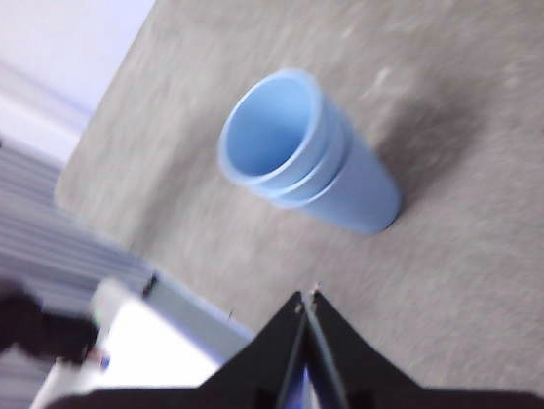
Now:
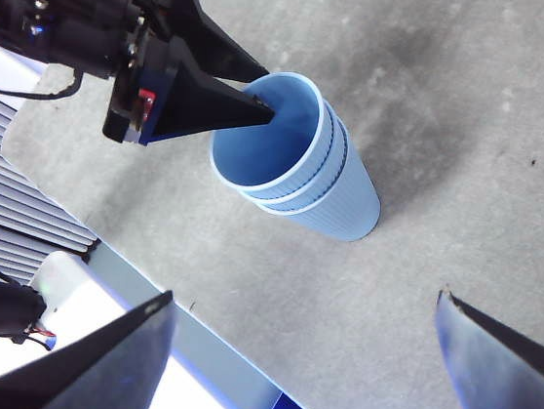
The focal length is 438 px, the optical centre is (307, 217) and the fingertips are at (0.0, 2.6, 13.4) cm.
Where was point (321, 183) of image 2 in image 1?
[329, 168]
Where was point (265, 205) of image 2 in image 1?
[280, 196]
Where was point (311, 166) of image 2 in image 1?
[315, 150]
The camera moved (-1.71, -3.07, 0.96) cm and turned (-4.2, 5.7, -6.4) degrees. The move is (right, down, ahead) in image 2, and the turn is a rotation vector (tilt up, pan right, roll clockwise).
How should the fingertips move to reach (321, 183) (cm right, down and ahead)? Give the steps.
Same point in image 1: (329, 168)
Lens distortion: small
With the camera's turn undone = (329, 168) rotated by (4.2, -5.7, 6.4) degrees = (293, 136)
Shift in y = 136 - 183 = -47 px
Pixels from centre = 136 - 217 = -81 px
Depth = (focal length * move down - pixels from centre * move ahead) / shift = (438 * (-3.07) - (-81) * 0.96) / (-47) = (-1344.66 - (-77.76)) / (-47) = -1266.9 / (-47) = 27.0 cm
Right of the camera = (x - centre x) * depth / focal length = (321 - 307) * 27.0 / 438 = 0.9 cm
Down from the camera = (y - centre y) * depth / focal length = (183 - 217) * 27.0 / 438 = -2.1 cm
From the fingertips = (right, down, depth) - fingertips = (0.9, -2.1, 27.0) - (0.0, 2.6, 13.4) = (0.9, -4.7, 13.6) cm
Between the fingers? no
